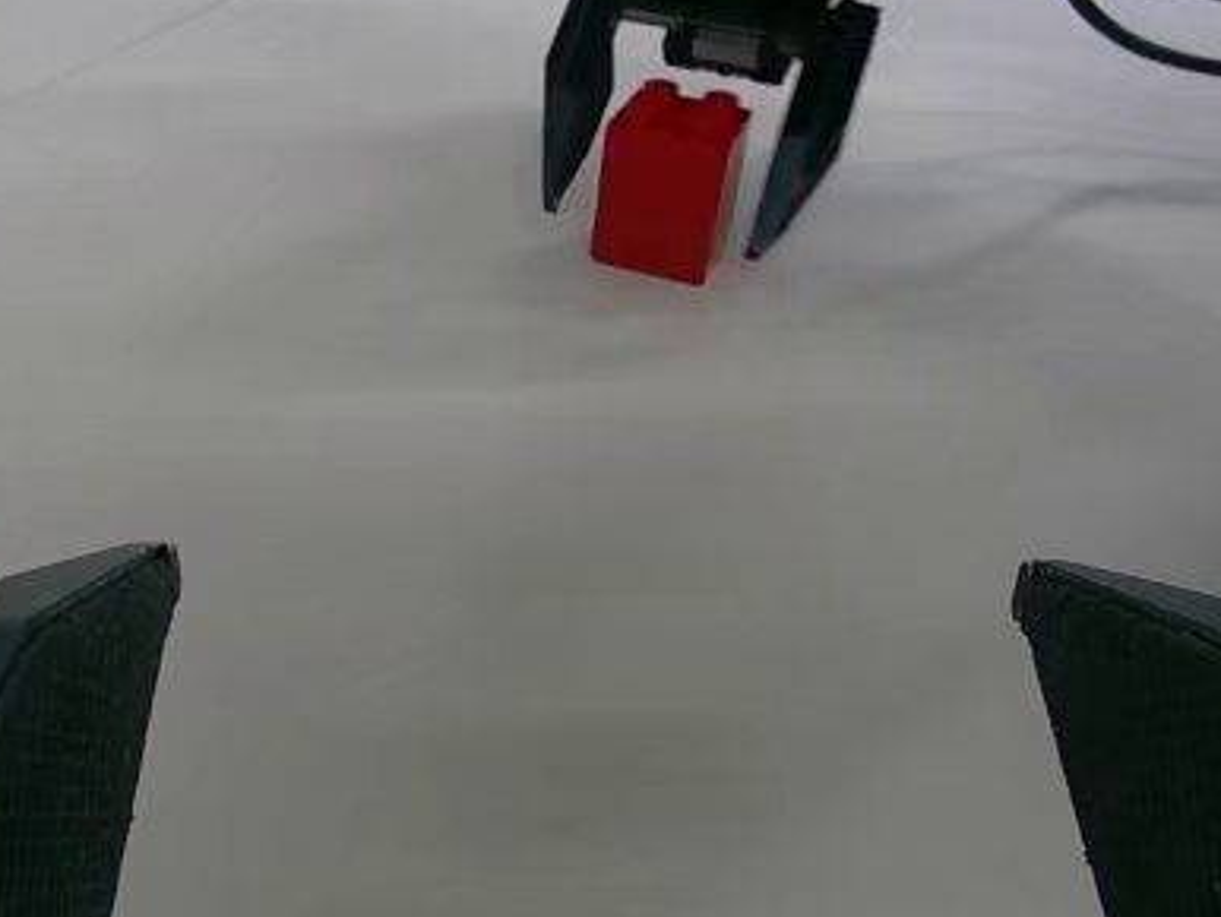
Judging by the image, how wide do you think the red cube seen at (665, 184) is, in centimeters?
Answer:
3.4 centimeters
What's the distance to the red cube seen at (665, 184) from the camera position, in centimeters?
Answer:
31.0 centimeters
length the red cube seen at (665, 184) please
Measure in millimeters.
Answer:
48 millimeters
